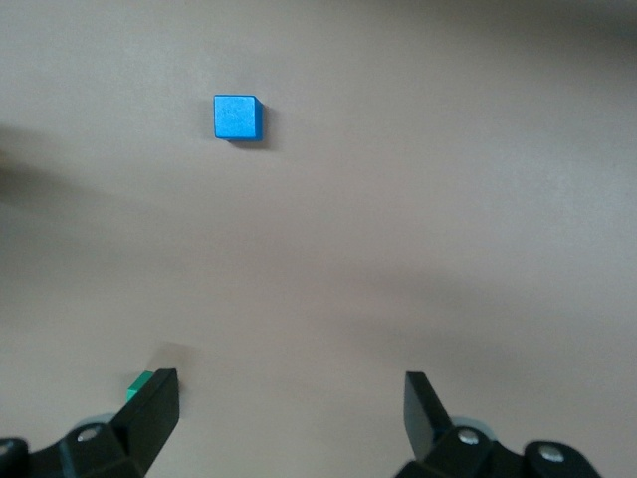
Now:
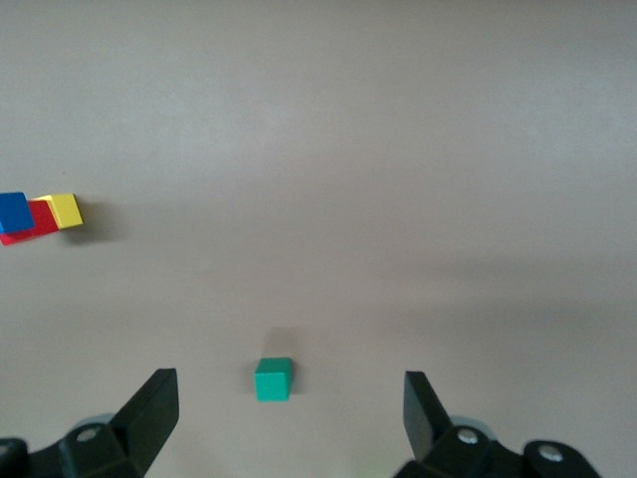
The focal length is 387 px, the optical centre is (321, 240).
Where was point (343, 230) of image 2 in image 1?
[264, 257]
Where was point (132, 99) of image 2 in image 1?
[57, 49]
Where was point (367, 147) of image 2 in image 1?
[310, 176]
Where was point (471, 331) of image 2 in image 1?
[373, 392]
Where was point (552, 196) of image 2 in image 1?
[487, 276]
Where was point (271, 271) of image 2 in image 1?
[175, 281]
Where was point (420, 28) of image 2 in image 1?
[396, 65]
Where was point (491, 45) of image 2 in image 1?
[463, 104]
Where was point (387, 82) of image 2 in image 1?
[348, 112]
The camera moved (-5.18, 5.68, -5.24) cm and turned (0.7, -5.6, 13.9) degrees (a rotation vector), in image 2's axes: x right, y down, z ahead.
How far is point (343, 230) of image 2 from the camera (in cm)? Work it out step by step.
Same point in image 1: (264, 257)
Lens distortion: small
Without the rotation = (264, 257) rotated by (-0.7, 5.6, -13.9) degrees = (308, 270)
Parallax in y = 270 - 230 = 40 px
Pixels from centre = 270 - 240 = 30 px
Depth = (focal length * move down - pixels from centre * move ahead) / parallax = (387 * 5.68 - 30 * (-5.24)) / 40 = (2198.16 - (-157.2)) / 40 = 2355.36 / 40 = 58.9 cm
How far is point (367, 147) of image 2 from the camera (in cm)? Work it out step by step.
Same point in image 1: (310, 176)
Lens distortion: small
Without the rotation = (310, 176) rotated by (-0.7, 5.6, -13.9) degrees = (333, 181)
Parallax in x = 333 - 367 = -34 px
Pixels from centre = 333 - 321 = 12 px
Depth = (focal length * move right - pixels from centre * move ahead) / parallax = (387 * (-5.18) - 12 * (-5.24)) / (-34) = (-2004.66 - (-62.88)) / (-34) = -1941.78 / (-34) = 57.1 cm
